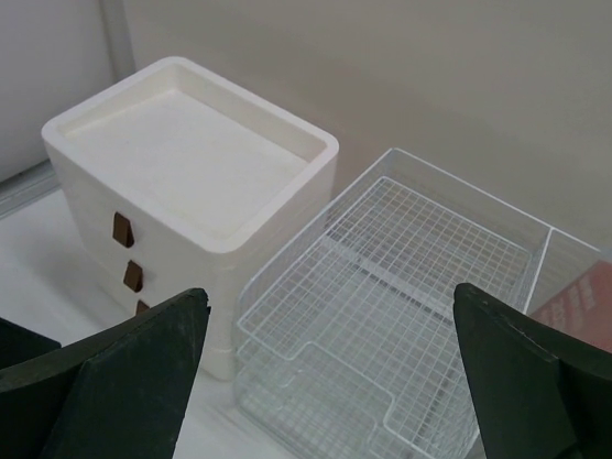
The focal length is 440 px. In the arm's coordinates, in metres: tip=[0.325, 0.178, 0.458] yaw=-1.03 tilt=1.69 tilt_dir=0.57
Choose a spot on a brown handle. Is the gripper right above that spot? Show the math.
Brown handle: at (121, 225)
Going straight down, the gripper lands: below the image
Gap right in the image ≈ -0.186 m
Gap up in the image ≈ 0.231 m
Image right, in the arm's axes = (cos(yaw), sin(yaw)) = (cos(-1.03), sin(-1.03)) = (0.515, -0.857)
Image up, in the arm's axes = (-sin(yaw), cos(yaw)) = (0.857, 0.515)
Move = gap right × image right + gap up × image up = -0.186 × (0.515, -0.857) + 0.231 × (0.857, 0.515) = (0.102, 0.278) m
Goal = tip + move = (0.325, 0.178) + (0.102, 0.278) = (0.427, 0.456) m
Length of the move = √(0.102² + 0.278²) = 0.296 m
Lined up (within 0.02 m)? 0.296 ≥ 0.02, so no
